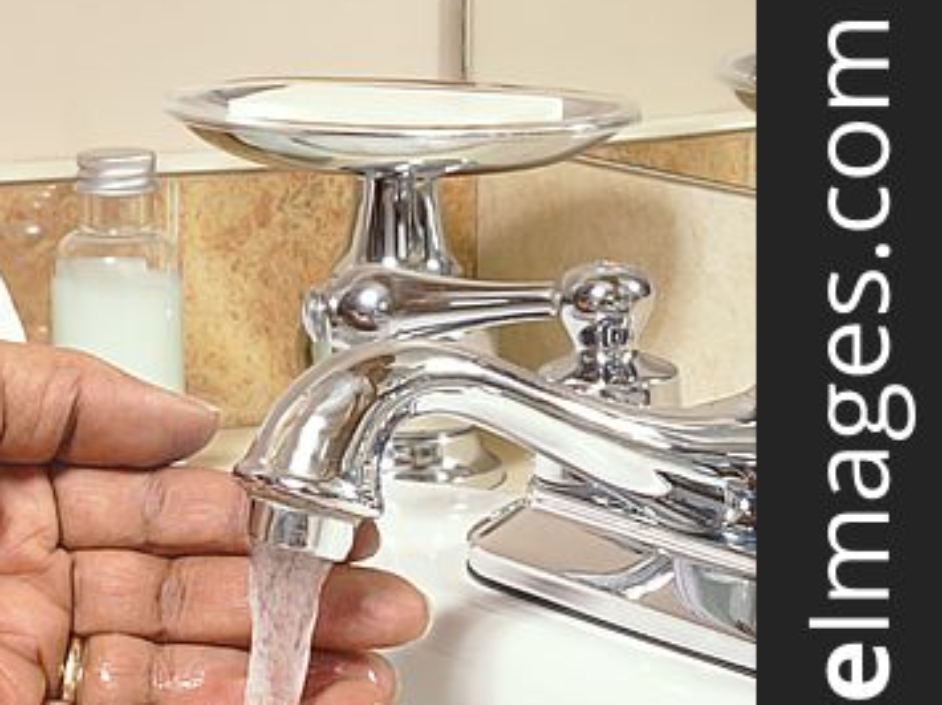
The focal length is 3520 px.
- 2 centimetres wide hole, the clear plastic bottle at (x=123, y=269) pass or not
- no
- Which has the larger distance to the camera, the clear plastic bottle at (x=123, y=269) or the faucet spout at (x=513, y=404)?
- the clear plastic bottle
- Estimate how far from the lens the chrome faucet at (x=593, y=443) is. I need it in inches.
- approximately 33.7 inches
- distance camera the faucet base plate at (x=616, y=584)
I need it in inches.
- approximately 35.8 inches
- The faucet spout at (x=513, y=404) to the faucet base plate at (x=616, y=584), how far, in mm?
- approximately 80 millimetres
